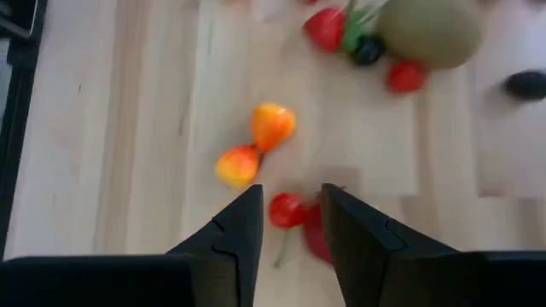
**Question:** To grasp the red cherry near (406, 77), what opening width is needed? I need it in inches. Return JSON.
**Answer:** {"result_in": 1.1}

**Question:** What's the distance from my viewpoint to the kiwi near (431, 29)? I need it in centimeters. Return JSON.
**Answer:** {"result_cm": 18.6}

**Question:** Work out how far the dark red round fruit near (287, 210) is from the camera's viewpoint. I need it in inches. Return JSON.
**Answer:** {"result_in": 7.5}

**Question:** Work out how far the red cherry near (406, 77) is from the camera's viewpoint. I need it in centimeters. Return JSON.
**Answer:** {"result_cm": 20.4}

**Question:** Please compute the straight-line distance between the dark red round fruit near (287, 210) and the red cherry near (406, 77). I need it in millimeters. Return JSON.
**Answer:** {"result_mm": 131}

